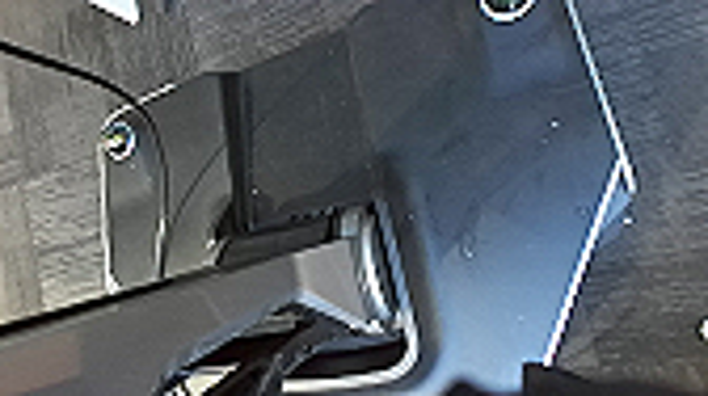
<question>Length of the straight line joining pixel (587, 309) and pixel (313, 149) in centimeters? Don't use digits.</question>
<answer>fifty-three centimetres</answer>
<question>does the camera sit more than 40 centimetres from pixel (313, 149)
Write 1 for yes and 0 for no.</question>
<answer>1</answer>
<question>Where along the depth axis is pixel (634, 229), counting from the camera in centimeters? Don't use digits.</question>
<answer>fifty-nine centimetres</answer>
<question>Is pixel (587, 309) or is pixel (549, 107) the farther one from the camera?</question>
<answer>pixel (587, 309)</answer>
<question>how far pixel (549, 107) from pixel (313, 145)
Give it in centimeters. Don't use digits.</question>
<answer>twenty-eight centimetres</answer>
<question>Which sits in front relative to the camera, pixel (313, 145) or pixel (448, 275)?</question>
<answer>pixel (448, 275)</answer>
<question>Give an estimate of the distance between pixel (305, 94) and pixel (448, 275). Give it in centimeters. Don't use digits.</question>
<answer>thirty centimetres</answer>
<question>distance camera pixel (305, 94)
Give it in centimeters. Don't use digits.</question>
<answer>fifty-one centimetres</answer>
